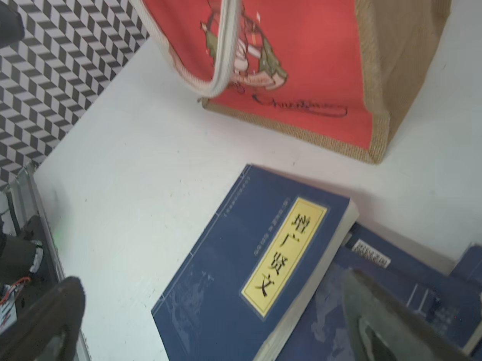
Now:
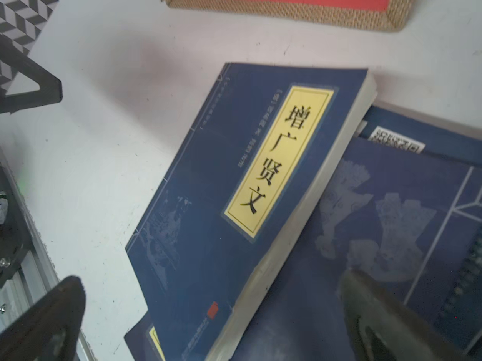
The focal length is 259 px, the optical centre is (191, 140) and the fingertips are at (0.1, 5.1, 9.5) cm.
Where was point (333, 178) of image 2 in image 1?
[325, 277]
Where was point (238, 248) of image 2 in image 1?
[251, 324]
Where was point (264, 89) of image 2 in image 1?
[276, 194]
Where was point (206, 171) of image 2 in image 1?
[228, 254]
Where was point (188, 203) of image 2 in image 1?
[210, 279]
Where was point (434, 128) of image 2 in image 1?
[397, 249]
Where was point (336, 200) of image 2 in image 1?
[327, 295]
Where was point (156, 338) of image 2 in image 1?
out of view
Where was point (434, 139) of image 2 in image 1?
[396, 257]
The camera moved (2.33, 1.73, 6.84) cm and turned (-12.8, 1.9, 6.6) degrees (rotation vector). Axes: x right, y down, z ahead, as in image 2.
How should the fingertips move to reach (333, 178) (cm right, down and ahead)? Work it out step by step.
Match in image 1: (325, 277)
Lens distortion: small
With the camera's turn undone = (325, 277) rotated by (12.8, -1.9, -6.6) degrees = (315, 195)
Shift in x = 315 - 333 = -18 px
Pixels from centre = 315 - 191 = 124 px
Depth = (focal length × move right - pixels from centre × move ahead) / shift = (259 × 2.33 - 124 × 6.84) / (-18) = (603.47 - 848.16) / (-18) = -244.69 / (-18) = 13.6 cm
Right of the camera = (x - centre x) × depth / focal length = (333 - 191) × 13.6 / 259 = 7.5 cm
Down from the camera = (y - centre y) × depth / focal length = (178 - 140) × 13.6 / 259 = 2.0 cm
From the fingertips = (right, down, depth) - fingertips = (7.5, 2.0, 13.6) - (0.1, 5.1, 9.5) = (7.4, -3.1, 4.1) cm
If I closed now, would that point be between the fingertips? no
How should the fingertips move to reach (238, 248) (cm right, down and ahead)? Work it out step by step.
Match in image 1: (251, 324)
Lens distortion: small, but non-square pixels can throw off triangulation
Depth by eye ≈ 14.7 cm
Right of the camera ≈ 2.6 cm
Down from the camera ≈ 5.7 cm
From the fingertips = (right, down, depth) - fingertips = (2.6, 5.7, 14.7) - (0.1, 5.1, 9.5) = (2.5, 0.6, 5.2) cm
If I closed now, would that point be between the fingertips? no
